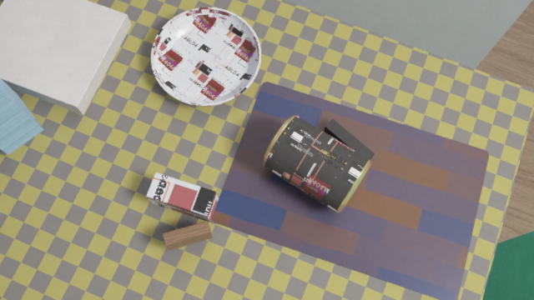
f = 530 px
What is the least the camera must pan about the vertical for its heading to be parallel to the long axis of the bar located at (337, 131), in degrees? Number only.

50

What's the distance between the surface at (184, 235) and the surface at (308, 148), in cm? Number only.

17

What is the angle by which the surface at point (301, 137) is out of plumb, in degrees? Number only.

80

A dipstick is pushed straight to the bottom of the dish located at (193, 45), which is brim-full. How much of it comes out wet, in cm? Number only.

2

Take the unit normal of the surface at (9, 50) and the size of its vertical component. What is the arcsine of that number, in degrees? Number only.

90

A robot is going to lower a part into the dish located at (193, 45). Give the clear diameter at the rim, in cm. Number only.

14

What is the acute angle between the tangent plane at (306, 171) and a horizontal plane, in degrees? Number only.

39

